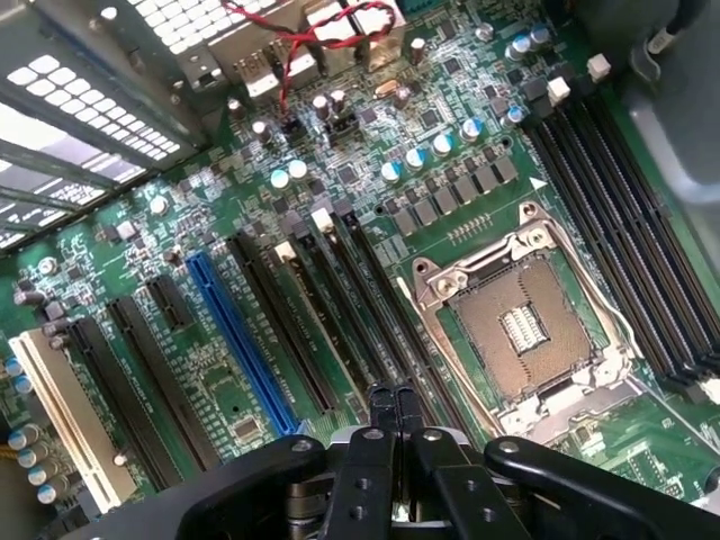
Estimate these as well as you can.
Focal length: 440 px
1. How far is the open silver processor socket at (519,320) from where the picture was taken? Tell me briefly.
About 204 mm from the camera.
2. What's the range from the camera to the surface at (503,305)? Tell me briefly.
Somewhere near 202 mm.
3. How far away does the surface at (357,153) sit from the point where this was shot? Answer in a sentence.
The depth is 204 mm.
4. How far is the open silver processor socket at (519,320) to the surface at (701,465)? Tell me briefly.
110 mm or so.
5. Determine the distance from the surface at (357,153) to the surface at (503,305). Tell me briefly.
Around 97 mm.
